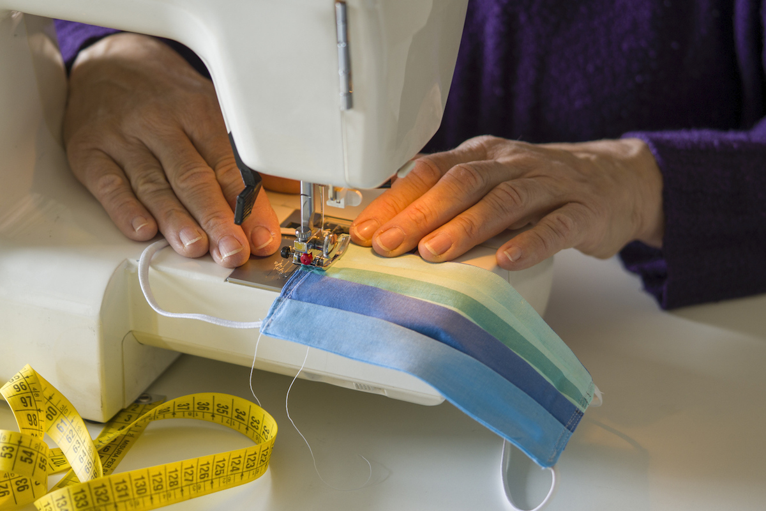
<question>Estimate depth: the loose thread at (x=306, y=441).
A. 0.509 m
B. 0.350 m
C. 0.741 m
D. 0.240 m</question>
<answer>A. 0.509 m</answer>
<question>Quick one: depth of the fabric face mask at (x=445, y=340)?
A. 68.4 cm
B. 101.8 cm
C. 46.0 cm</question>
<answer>C. 46.0 cm</answer>
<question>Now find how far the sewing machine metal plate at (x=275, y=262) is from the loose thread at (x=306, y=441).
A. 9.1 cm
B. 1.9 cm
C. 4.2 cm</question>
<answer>A. 9.1 cm</answer>
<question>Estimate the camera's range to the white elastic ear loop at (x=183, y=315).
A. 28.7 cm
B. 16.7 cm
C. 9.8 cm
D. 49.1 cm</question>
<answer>D. 49.1 cm</answer>
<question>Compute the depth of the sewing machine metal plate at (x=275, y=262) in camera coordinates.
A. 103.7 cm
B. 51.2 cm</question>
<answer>B. 51.2 cm</answer>
